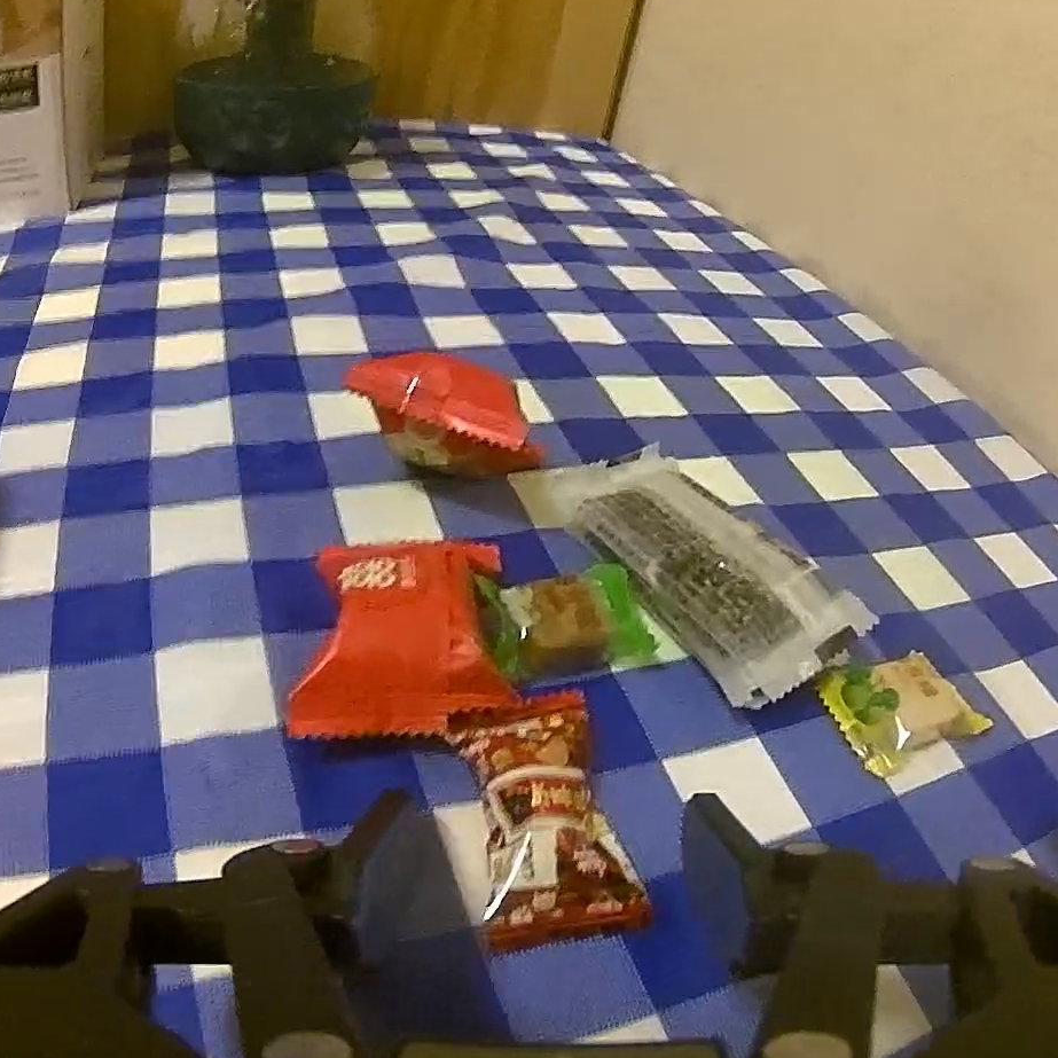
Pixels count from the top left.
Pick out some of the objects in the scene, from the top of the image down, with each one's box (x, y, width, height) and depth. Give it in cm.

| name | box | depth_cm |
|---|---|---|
| red snack packet | [345, 352, 198, 125] | 22.1 |
| clear plastic snack packet | [555, 452, 322, 256] | 20.9 |
| red snack packet | [287, 543, 232, 194] | 17.5 |
| clear plastic snack packet | [475, 563, 183, 120] | 20.6 |
| clear plastic snack packet | [817, 652, 176, 126] | 20.6 |
| red snack packet | [448, 692, 203, 261] | 15.7 |

